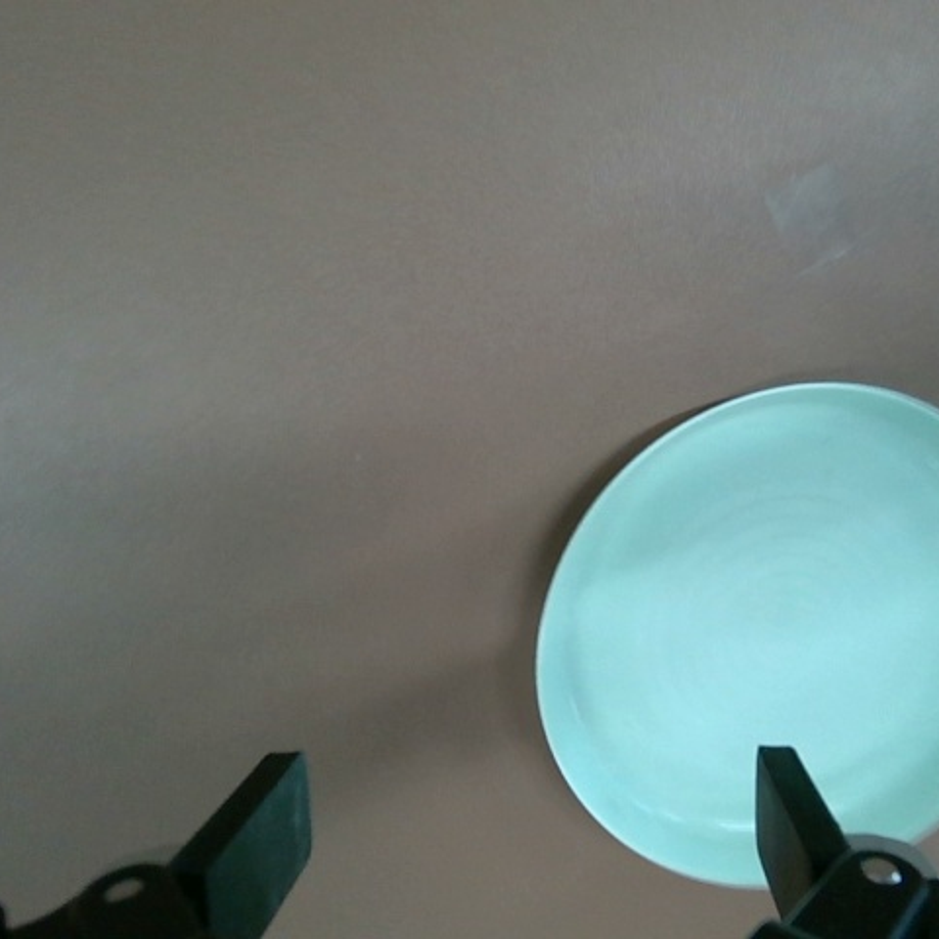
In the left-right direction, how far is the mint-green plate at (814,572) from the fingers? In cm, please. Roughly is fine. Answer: 9 centimetres to the right, roughly.
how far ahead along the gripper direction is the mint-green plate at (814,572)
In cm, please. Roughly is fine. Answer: 11 centimetres.
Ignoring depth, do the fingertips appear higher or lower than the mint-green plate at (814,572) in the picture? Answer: In the picture, the fingertips appear lower than the mint-green plate at (814,572).
